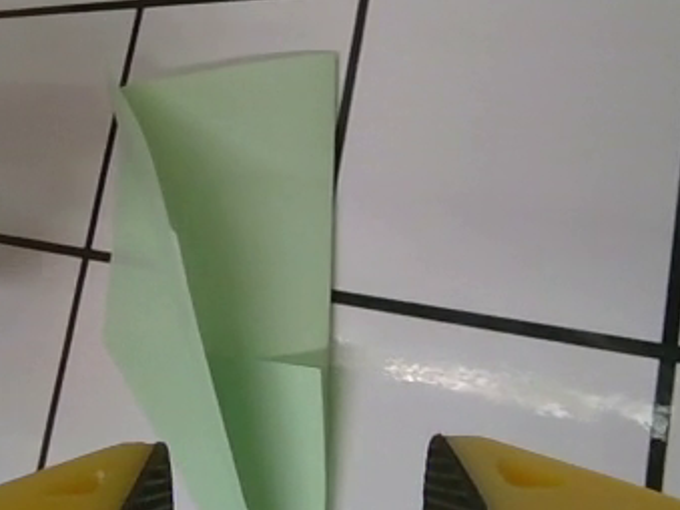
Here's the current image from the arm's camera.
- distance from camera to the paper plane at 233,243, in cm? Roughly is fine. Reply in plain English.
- The paper plane at 233,243 has a depth from the camera of 26 centimeters.
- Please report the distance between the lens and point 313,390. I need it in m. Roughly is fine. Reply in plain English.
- The z-distance from the camera to point 313,390 is 0.24 meters.
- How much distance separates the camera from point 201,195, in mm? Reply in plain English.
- Point 201,195 has a depth from the camera of 271 millimeters.
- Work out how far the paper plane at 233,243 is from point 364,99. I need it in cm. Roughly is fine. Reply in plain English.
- The Euclidean distance from the paper plane at 233,243 to point 364,99 measures 6 centimeters.
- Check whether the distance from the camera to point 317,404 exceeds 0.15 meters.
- Yes.
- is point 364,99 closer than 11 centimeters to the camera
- No.
